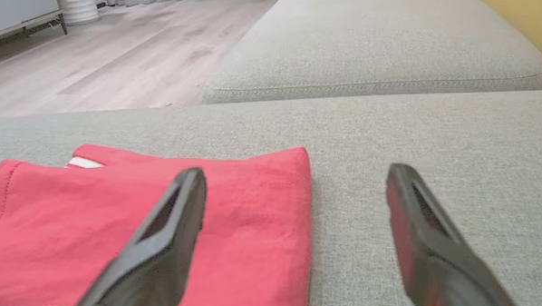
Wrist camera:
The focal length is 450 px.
Between the point at (271, 275) and the point at (356, 222), the one that comes first in depth is the point at (271, 275).
Looking at the point at (517, 281) and the point at (80, 135), what sits nearer the lens is the point at (517, 281).
Along the camera's viewing axis, the point at (136, 51) is 238.5 cm out.
The camera is separated from the point at (33, 296) by 22.9 cm.
The depth of the point at (523, 198) is 28.1 cm.
distance from the point at (356, 222) to the point at (523, 198) is roughly 10.9 cm
